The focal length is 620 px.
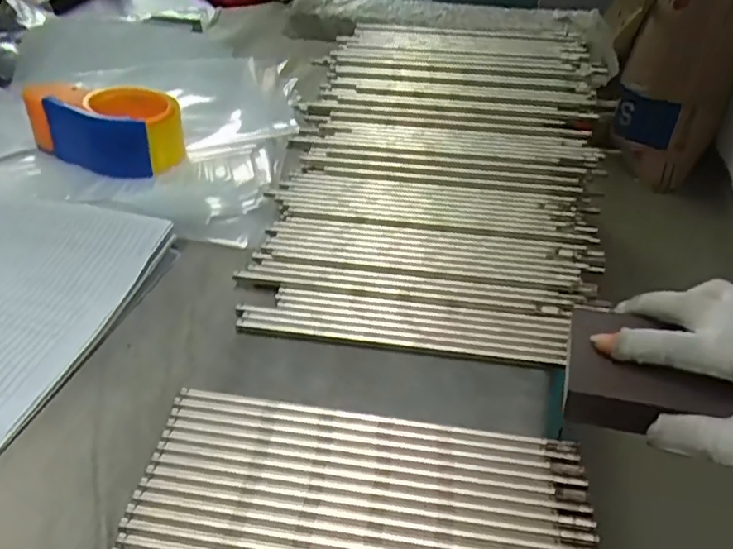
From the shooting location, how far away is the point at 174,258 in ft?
1.657

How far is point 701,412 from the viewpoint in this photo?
0.305 metres

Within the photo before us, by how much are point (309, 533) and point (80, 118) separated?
0.439 m

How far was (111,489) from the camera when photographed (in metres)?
0.336

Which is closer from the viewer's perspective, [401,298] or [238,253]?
[401,298]

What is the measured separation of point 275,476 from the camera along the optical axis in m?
0.339

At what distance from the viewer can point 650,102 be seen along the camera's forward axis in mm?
2417

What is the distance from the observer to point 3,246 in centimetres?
49.3

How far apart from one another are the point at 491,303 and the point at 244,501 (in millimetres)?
218

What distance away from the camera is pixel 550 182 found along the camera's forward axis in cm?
53.4

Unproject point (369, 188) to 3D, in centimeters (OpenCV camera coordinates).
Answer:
(0.3, -7.5, 53.8)

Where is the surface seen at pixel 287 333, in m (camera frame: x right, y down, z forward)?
(-0.055, 0.041, 0.433)

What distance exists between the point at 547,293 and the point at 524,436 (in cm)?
12.8

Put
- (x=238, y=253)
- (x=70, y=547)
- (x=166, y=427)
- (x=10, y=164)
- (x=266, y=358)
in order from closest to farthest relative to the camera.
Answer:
(x=70, y=547) → (x=166, y=427) → (x=266, y=358) → (x=238, y=253) → (x=10, y=164)

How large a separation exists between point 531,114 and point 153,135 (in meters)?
0.350

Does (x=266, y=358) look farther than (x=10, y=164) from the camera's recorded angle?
No

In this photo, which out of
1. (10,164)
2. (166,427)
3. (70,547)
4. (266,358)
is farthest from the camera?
(10,164)

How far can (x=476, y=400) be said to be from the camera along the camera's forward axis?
1.256 ft

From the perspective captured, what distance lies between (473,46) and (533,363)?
39.7cm

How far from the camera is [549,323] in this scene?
43.2 centimetres

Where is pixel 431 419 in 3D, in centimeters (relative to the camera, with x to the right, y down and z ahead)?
(3.8, 8.6, 36.6)

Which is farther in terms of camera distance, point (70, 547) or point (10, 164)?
point (10, 164)

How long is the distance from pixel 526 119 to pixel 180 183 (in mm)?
330
